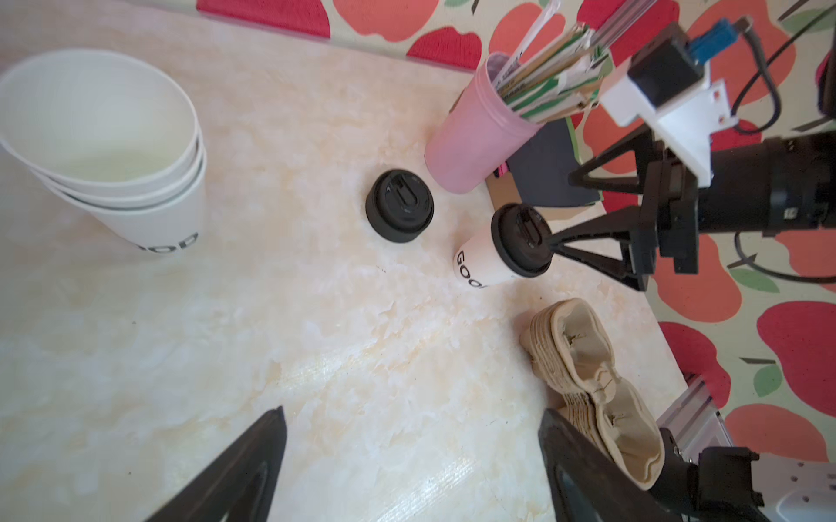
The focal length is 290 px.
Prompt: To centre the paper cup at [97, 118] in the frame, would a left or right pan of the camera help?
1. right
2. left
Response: 2.

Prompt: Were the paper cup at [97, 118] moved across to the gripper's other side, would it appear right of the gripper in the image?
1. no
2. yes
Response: 2.

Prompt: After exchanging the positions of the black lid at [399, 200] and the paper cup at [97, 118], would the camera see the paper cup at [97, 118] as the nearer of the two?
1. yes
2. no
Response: 2.

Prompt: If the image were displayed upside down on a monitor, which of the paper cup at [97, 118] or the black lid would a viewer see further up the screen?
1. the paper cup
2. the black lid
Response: 2.

